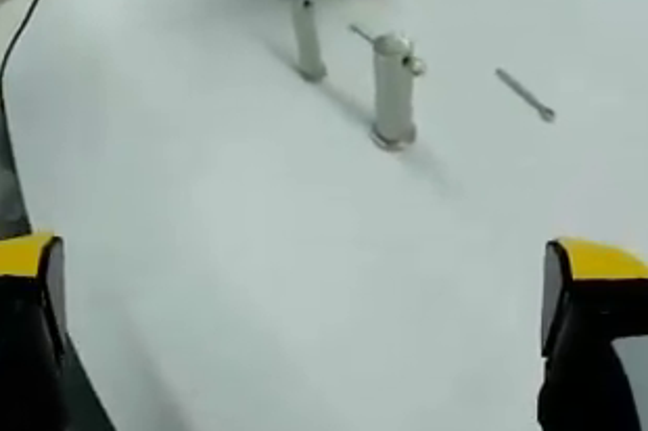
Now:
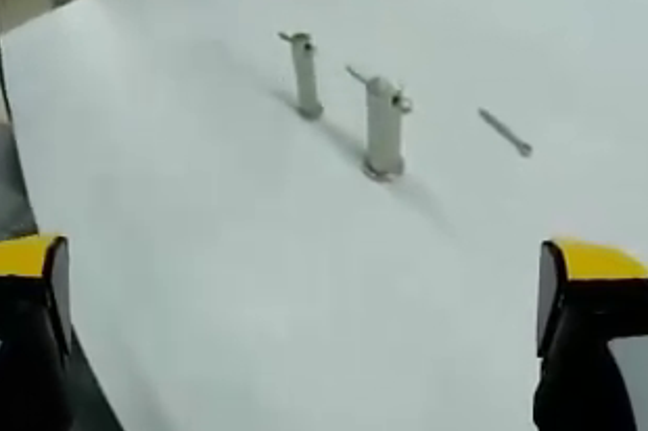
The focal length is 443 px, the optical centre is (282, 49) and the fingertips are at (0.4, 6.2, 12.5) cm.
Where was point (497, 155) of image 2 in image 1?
[516, 120]
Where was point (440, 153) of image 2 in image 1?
[453, 117]
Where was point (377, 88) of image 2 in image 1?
[385, 48]
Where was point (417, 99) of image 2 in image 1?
[428, 60]
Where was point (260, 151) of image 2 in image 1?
[259, 119]
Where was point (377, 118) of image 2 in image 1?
[386, 81]
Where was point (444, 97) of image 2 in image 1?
[458, 55]
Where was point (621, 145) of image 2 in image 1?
[645, 109]
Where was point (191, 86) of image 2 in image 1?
[188, 50]
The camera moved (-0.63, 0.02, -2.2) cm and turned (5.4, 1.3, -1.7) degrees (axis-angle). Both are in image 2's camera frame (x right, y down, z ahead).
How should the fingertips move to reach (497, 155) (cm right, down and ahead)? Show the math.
Match in image 1: (516, 120)
Lens distortion: too large to triangulate
Depth by eye ≈ 25.3 cm
Right of the camera ≈ 13.7 cm
Down from the camera ≈ 6.8 cm
Offset = (right, down, depth) − fingertips = (13.7, 6.8, 25.3) − (0.4, 6.2, 12.5) = (13.3, 0.6, 12.8) cm
Between the fingers? no
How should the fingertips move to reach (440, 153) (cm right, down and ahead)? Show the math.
Match in image 1: (453, 117)
Lens distortion: too large to triangulate
Depth by eye ≈ 26.4 cm
Right of the camera ≈ 10.0 cm
Down from the camera ≈ 6.6 cm
Offset = (right, down, depth) − fingertips = (10.0, 6.6, 26.4) − (0.4, 6.2, 12.5) = (9.6, 0.4, 13.9) cm
Between the fingers? no
